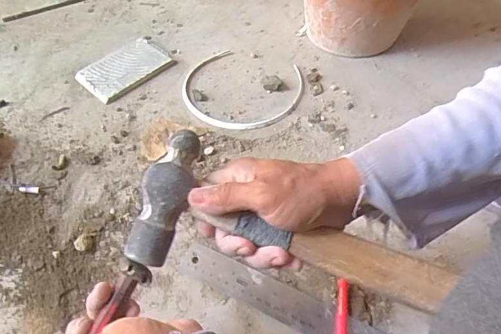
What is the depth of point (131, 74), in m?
0.707
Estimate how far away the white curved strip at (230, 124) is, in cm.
66.8
